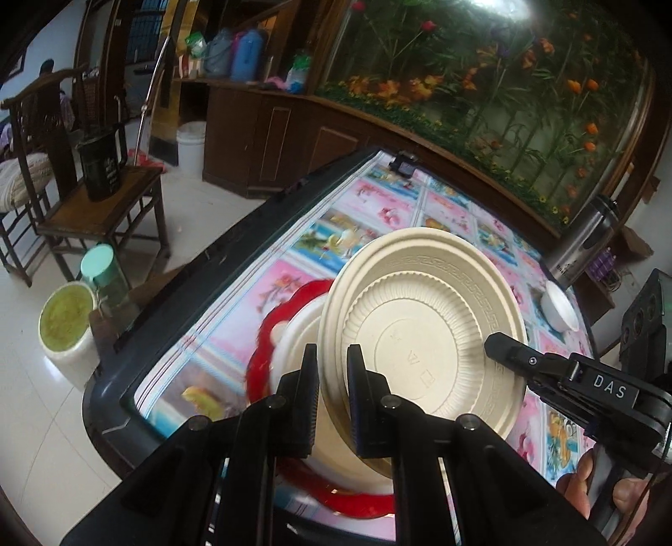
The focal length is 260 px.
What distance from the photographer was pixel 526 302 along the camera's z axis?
40.2 centimetres

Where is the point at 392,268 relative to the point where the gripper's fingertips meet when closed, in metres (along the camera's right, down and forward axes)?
(0.036, -0.044, 0.023)

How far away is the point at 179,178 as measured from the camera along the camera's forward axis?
149.4 centimetres

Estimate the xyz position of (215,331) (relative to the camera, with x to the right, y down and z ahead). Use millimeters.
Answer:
(-102, 40, 205)

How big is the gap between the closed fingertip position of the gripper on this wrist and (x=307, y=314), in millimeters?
42

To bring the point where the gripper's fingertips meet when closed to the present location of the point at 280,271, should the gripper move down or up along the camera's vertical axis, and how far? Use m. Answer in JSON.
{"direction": "up", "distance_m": 0.049}

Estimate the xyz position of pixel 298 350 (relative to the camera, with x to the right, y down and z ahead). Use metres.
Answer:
(-0.021, 0.040, 0.150)

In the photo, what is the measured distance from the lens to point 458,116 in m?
1.014

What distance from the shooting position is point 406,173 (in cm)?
56.7

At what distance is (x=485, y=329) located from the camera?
16.2 cm

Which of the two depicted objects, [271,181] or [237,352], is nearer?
[237,352]

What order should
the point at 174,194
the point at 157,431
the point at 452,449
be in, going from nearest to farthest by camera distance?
the point at 452,449
the point at 157,431
the point at 174,194

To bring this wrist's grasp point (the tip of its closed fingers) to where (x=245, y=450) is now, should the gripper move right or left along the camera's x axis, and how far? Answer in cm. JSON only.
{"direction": "left", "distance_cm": 2.3}

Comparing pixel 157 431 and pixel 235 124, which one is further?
pixel 235 124

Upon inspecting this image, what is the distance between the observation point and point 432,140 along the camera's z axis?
1135 millimetres

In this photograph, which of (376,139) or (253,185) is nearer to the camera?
(376,139)

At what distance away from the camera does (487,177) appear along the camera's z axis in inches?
43.54

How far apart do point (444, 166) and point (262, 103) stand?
101.2 cm

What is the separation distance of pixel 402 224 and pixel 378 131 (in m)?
1.019

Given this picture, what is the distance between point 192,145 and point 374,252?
183.7 centimetres

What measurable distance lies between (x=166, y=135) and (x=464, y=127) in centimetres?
201.6

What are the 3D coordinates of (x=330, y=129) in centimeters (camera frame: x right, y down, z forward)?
(-1.3, -84.3, 123.5)

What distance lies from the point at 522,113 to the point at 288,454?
1577 mm

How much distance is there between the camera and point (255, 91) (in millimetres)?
1046

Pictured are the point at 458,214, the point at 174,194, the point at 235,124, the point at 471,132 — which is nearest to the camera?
the point at 458,214

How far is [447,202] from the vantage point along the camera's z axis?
56.8 cm

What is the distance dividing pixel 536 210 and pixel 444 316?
149.9 centimetres
